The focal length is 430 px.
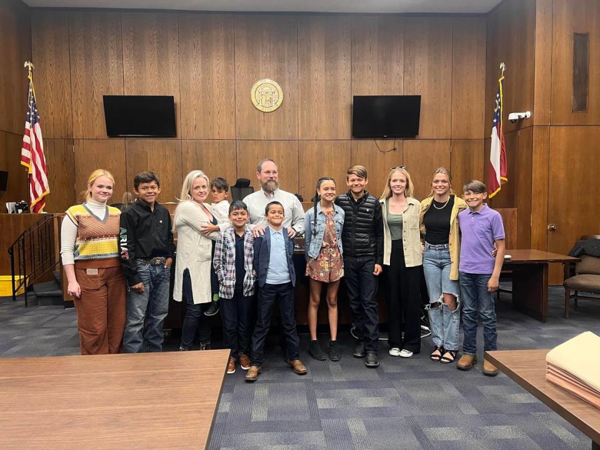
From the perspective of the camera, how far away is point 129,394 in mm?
1206

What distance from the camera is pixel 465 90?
327 inches

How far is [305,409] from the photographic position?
2.77 m

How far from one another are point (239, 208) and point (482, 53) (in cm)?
717

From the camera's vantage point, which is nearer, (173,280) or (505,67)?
(173,280)

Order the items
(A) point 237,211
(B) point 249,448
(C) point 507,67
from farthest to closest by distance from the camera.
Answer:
(C) point 507,67 → (A) point 237,211 → (B) point 249,448

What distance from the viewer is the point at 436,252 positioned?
11.4 feet

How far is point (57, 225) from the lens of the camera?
21.7 feet

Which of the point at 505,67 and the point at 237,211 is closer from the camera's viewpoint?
the point at 237,211

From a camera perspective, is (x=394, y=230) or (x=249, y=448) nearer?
(x=249, y=448)

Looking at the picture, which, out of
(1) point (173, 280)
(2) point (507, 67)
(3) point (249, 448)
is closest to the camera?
(3) point (249, 448)

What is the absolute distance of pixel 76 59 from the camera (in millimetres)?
7902

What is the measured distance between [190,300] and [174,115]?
5.59 meters

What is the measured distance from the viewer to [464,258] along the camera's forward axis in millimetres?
3285

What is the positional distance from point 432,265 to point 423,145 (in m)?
5.36

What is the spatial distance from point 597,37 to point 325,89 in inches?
178

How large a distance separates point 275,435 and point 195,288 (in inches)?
51.1

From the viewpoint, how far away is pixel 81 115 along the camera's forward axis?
798 centimetres

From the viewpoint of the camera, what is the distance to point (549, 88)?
687cm

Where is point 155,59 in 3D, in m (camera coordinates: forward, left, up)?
(7.98, 2.71, 3.10)

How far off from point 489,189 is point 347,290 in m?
5.27

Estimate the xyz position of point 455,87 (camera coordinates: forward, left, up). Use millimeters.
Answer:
(8305, -3030, 2677)

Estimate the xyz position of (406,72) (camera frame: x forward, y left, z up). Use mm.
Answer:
(8258, -2068, 2953)
